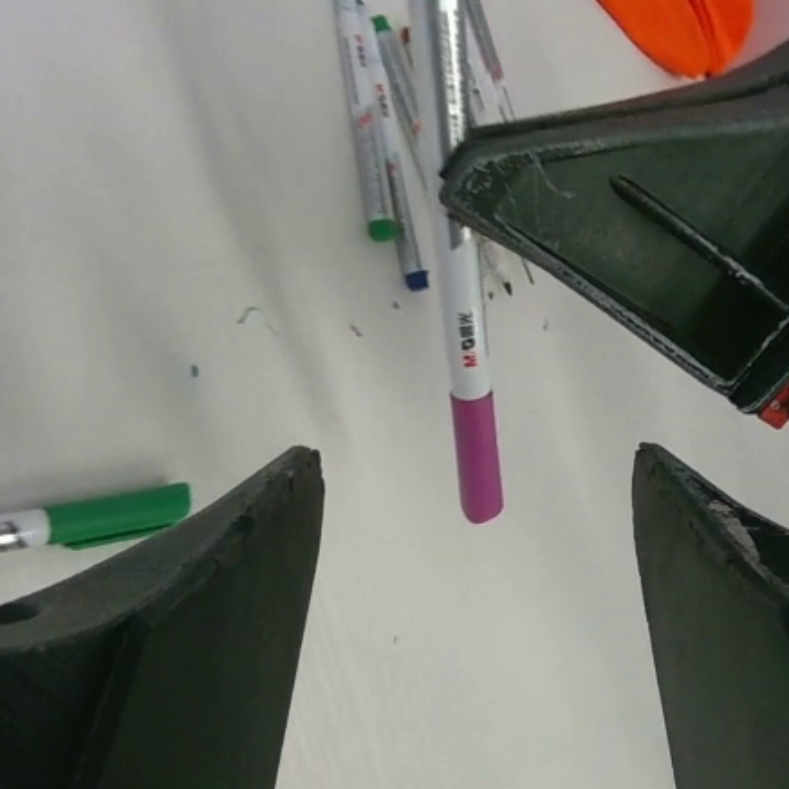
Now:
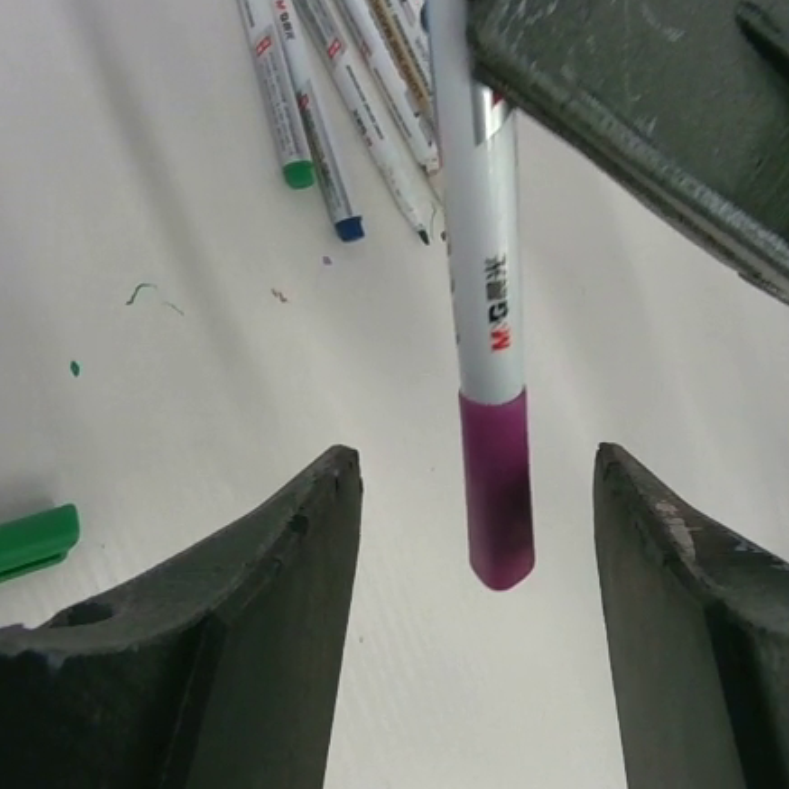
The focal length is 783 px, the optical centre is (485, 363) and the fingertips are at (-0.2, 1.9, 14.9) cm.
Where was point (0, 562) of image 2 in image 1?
[126, 523]
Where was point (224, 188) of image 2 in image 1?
[321, 236]
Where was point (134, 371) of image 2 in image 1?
[239, 377]
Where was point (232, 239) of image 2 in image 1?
[322, 279]
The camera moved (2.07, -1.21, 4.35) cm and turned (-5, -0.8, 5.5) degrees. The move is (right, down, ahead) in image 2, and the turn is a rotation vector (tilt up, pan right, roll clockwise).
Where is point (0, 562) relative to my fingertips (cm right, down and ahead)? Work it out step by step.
Match in image 1: (126, 523)
Lens distortion: small
With the camera's turn undone = (126, 523) rotated by (5, 0.8, -5.5) degrees = (158, 484)
Shift in x = 158 - 0 = 158 px
Pixels from centre = 158 - 485 = -327 px
Depth = (focal length × move right - pixels from centre × move ahead) / shift = (783 × 2.07 - (-327) × 4.35) / 158 = (1620.81 - (-1422.45)) / 158 = 3043.26 / 158 = 19.3 cm
Right of the camera = (x - centre x) × depth / focal length = (0 - 485) × 19.3 / 783 = -12.0 cm
Down from the camera = (y - centre y) × depth / focal length = (562 - 363) × 19.3 / 783 = 4.9 cm
From the fingertips = (right, down, depth) - fingertips = (-12.0, 4.9, 19.3) - (-0.2, 1.9, 14.9) = (-11.8, 3.0, 4.4) cm
Is that point where the fingertips would close? no
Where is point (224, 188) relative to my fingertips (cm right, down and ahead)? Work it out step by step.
Match in image 1: (321, 236)
Lens distortion: small
With the camera's turn undone = (321, 236) rotated by (5, 0.8, -5.5) degrees = (315, 181)
Shift in x = 315 - 224 = 91 px
Pixels from centre = 315 - 485 = -170 px
Depth = (focal length × move right - pixels from centre × move ahead) / shift = (783 × 2.07 - (-170) × 4.35) / 91 = (1620.81 - (-739.5)) / 91 = 2360.31 / 91 = 25.9 cm
Right of the camera = (x - centre x) × depth / focal length = (224 - 485) × 25.9 / 783 = -8.6 cm
Down from the camera = (y - centre y) × depth / focal length = (188 - 363) × 25.9 / 783 = -5.8 cm
From the fingertips = (right, down, depth) - fingertips = (-8.6, -5.8, 25.9) - (-0.2, 1.9, 14.9) = (-8.4, -7.7, 11.0) cm
Is that point where the fingertips would close? no
